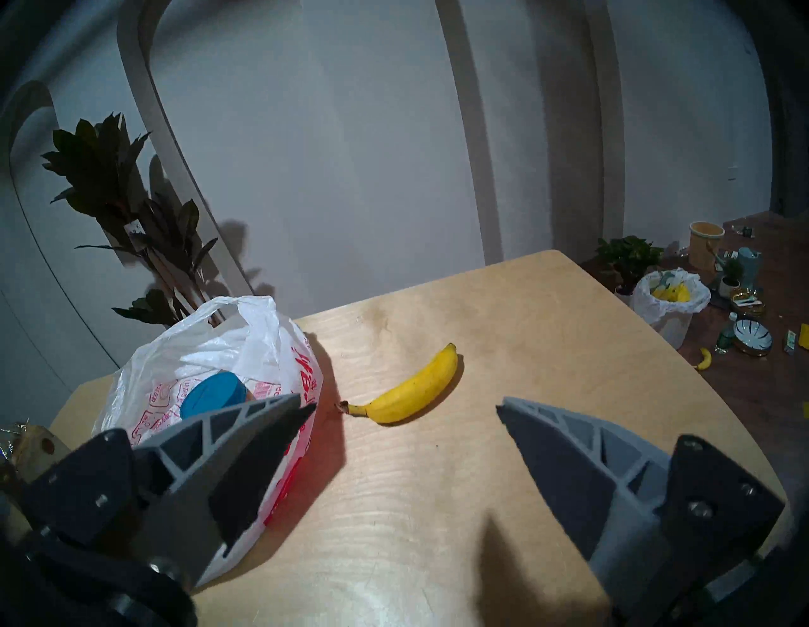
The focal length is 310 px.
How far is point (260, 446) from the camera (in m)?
0.085
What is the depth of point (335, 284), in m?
1.777
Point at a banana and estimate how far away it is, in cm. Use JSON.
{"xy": [419, 390], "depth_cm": 32.8}
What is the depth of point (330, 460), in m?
0.318
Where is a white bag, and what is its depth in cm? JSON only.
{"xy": [169, 373], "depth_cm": 48.1}
